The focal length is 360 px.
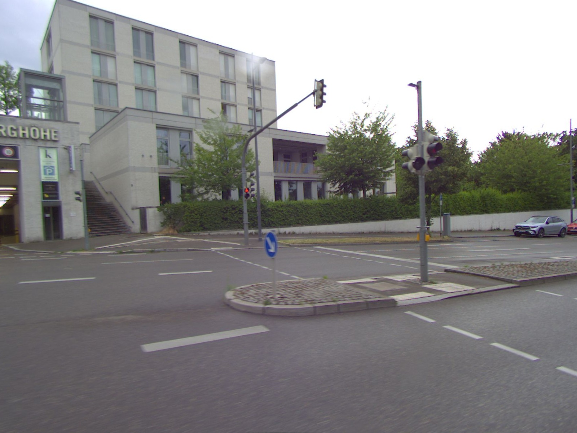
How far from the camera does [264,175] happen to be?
1279 inches

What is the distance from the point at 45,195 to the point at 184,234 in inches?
358

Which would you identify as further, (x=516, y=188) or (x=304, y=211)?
(x=516, y=188)

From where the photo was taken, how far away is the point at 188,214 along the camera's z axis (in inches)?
897

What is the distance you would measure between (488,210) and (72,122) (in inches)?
1433

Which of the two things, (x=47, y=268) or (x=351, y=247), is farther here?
(x=351, y=247)

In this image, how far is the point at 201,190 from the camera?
24.3 meters

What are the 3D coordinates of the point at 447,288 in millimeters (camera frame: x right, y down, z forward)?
(3002, 1313, 6749)

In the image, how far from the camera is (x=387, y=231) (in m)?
26.8

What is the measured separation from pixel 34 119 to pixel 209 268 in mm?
18816

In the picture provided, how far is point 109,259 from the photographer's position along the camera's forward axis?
1126cm

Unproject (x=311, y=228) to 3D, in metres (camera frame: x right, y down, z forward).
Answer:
(1.67, 0.83, 26.42)

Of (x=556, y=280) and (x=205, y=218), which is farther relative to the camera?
(x=205, y=218)

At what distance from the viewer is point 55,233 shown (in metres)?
23.9

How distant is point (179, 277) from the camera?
25.6 ft

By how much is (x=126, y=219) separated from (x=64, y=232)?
13.5 feet

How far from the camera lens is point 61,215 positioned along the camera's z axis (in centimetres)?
2195

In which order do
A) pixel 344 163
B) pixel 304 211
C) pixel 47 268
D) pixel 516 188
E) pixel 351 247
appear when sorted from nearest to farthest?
1. pixel 47 268
2. pixel 351 247
3. pixel 304 211
4. pixel 344 163
5. pixel 516 188

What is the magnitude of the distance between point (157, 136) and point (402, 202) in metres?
20.6

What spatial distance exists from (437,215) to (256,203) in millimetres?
19632

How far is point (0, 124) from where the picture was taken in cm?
1995

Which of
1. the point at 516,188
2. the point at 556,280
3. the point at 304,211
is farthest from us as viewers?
the point at 516,188

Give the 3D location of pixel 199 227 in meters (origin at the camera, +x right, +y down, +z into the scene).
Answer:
(-5.71, 0.69, 22.76)
